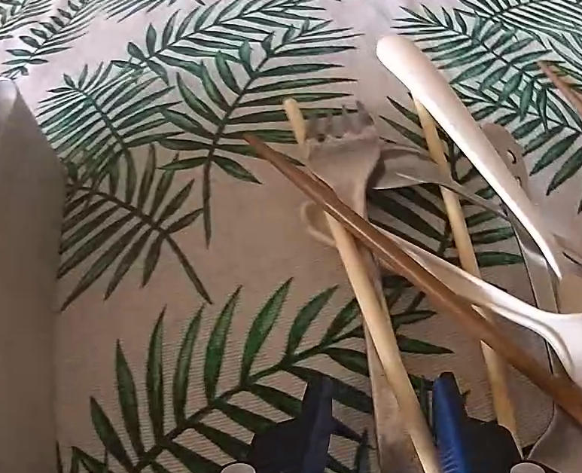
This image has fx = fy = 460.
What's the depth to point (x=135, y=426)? Estimated at 13.3 cm.
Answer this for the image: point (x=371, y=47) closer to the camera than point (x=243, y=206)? no
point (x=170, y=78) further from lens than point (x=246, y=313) yes
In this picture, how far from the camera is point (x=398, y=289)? Close to 14.8 cm.
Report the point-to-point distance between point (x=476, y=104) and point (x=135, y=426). Roughly 19.1 cm in a straight line.
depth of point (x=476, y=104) 19.5 cm.
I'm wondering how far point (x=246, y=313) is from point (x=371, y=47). It's about 15.4 cm.
